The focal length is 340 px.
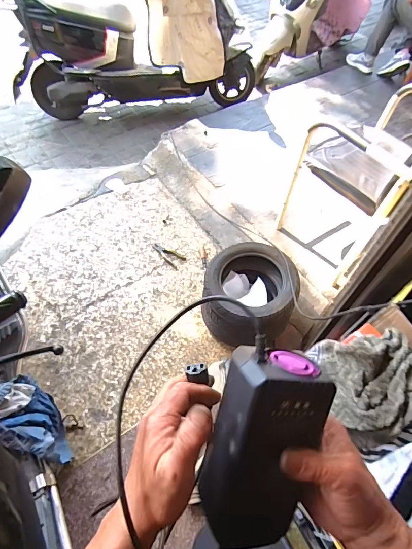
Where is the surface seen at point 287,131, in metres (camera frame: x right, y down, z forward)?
(0.507, -0.883, 2.074)

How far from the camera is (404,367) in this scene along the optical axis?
552 millimetres

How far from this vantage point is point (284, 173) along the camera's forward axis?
179.9 cm

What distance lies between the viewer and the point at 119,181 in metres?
1.941

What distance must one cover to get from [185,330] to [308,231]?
0.737 m

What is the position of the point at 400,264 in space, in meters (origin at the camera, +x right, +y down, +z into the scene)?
(0.448, -0.023, 0.772)

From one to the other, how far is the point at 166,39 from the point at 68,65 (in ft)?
2.190

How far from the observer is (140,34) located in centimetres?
220.4

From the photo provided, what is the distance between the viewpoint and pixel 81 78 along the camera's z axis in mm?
2214

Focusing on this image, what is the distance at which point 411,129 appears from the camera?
219.0cm

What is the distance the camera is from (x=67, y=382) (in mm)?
1319

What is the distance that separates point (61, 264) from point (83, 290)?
0.627 feet

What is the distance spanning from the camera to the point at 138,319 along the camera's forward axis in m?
1.470

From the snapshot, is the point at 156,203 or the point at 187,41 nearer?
the point at 156,203

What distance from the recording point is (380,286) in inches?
32.39

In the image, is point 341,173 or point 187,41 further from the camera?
point 187,41

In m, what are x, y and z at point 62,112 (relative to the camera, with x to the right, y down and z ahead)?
(-1.037, -1.169, 2.426)

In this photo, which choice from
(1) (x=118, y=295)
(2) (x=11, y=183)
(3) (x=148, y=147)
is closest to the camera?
(2) (x=11, y=183)

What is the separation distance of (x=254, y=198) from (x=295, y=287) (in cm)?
63.1

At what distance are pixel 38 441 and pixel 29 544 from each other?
44.3 cm

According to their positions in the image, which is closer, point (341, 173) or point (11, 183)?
point (11, 183)

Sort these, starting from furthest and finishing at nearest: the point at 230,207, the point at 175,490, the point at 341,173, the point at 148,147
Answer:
the point at 148,147 > the point at 230,207 > the point at 341,173 > the point at 175,490

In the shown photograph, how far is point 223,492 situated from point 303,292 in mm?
1274
